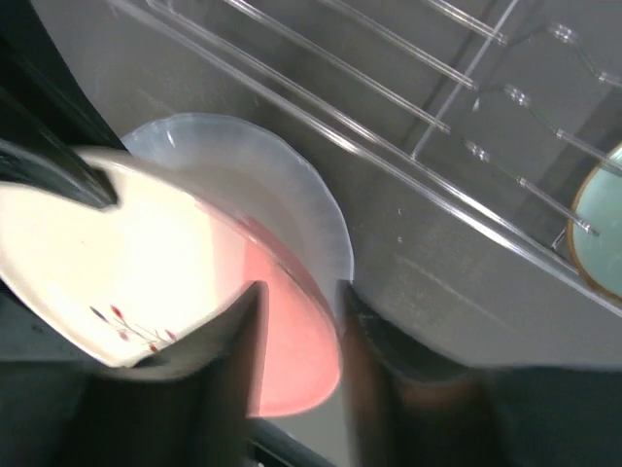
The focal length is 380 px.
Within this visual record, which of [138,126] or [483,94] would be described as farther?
[138,126]

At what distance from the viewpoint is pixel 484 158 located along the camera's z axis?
265 mm

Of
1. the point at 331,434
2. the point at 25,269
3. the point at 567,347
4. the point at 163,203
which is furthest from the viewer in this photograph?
the point at 331,434

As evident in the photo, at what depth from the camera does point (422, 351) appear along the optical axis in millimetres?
83

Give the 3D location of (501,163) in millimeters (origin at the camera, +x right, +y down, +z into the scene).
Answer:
(133, -51, 264)

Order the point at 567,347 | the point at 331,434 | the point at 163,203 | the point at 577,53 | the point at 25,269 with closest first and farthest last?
1. the point at 163,203
2. the point at 25,269
3. the point at 577,53
4. the point at 567,347
5. the point at 331,434

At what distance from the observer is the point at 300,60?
0.895 feet

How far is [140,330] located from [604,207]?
11.41 inches

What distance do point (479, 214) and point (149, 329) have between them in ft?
0.780

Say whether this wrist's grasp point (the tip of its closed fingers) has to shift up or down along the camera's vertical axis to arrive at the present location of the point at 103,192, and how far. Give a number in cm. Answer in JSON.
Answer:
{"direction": "up", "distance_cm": 3.8}

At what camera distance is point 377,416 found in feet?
0.249

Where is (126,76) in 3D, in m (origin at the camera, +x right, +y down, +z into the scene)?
(-0.144, -0.125, 0.294)

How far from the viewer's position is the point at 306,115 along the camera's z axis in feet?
0.915

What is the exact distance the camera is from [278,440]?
336 millimetres

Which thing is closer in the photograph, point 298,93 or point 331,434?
point 298,93

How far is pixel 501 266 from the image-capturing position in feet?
0.907

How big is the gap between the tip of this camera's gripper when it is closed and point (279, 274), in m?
0.016

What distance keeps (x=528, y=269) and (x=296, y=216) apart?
0.172m

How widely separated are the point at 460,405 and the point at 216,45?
299mm

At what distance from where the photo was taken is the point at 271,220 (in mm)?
280

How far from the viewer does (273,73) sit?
27.7cm

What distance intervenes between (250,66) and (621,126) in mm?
257

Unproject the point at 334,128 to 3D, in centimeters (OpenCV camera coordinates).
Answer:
(1.7, -7.8, 27.8)

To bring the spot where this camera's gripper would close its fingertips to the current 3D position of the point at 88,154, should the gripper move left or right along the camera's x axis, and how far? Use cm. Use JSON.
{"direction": "left", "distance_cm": 7.9}

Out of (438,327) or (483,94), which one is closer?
(483,94)

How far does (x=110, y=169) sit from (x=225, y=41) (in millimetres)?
183

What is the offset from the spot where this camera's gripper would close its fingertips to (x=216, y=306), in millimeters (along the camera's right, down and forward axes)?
(-48, 18, 58)
